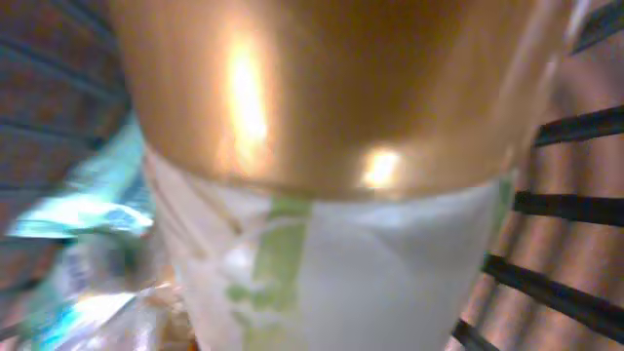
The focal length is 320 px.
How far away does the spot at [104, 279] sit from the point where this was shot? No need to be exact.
22 centimeters
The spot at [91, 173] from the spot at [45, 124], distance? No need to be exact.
4 centimeters
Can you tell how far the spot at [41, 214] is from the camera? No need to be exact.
20 centimeters
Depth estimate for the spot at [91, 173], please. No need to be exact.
21 centimeters
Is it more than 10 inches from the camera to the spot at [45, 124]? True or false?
false
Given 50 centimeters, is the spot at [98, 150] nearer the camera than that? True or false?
true
